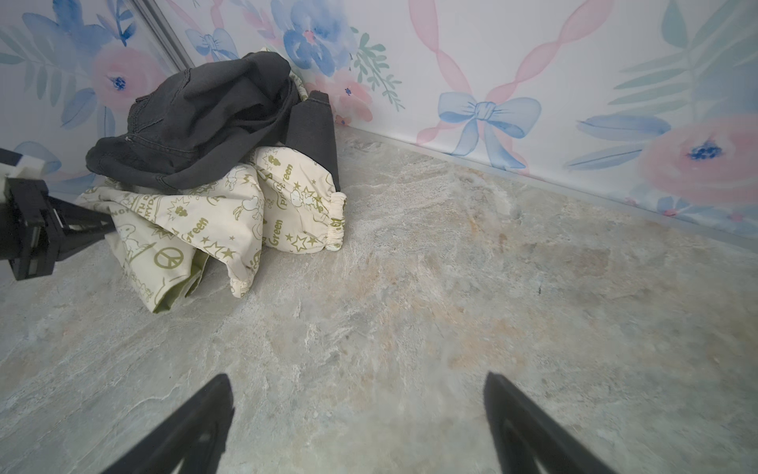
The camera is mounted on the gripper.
Image question: is the cream printed cloth at (274, 203) up or down from the dark grey garment at (217, 111)?
Answer: down
For lining up with the cream printed cloth at (274, 203), which lateral direction is correct for the gripper?
Answer: left
Does the gripper have to shift right to be in line with the dark grey garment at (217, 111), which stays put? Write 1 for yes and 0 for no.
Answer: 0
